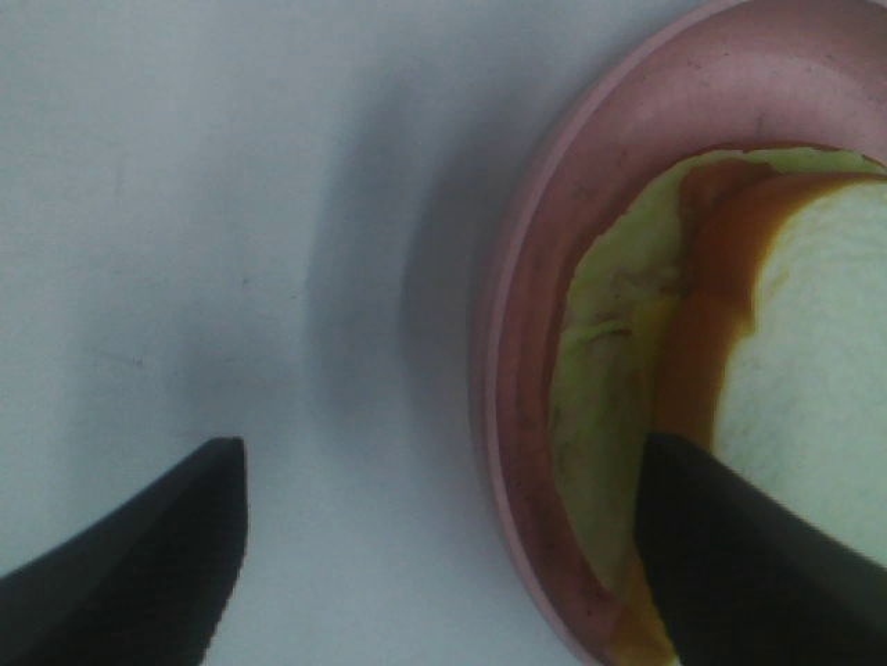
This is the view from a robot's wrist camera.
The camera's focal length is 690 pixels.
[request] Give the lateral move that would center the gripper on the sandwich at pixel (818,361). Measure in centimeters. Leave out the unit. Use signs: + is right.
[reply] 9.4
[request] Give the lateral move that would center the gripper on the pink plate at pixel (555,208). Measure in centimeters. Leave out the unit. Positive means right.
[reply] 3.1
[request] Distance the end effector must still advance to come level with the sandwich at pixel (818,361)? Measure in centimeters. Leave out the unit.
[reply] 5.4
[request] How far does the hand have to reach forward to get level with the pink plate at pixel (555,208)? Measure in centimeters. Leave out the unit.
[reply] 7.9
